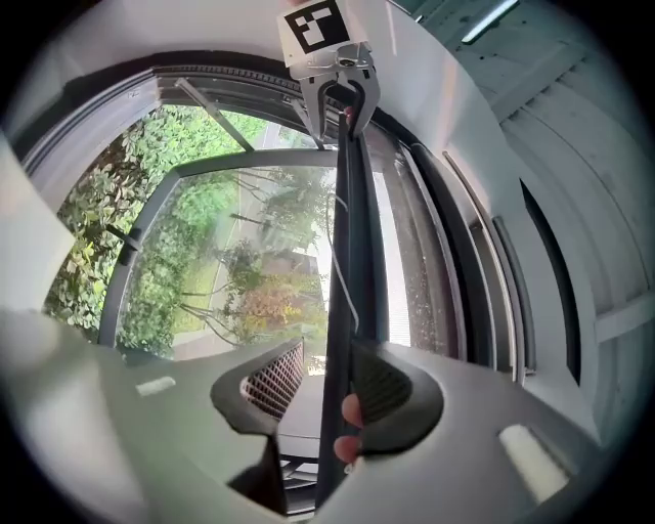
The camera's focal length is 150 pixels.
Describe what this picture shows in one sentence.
A wide-angle view shows a gripper with dark textured fingers around a dark vertical bar by an open window, with green trees outside and a black-and-white marker at the top.
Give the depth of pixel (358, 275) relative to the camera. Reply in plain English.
The distance between the lens and pixel (358, 275) is 0.11 m.
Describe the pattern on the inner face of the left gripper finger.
A grid-like mesh texture
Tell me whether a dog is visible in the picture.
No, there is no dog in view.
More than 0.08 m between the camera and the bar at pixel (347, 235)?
Yep.
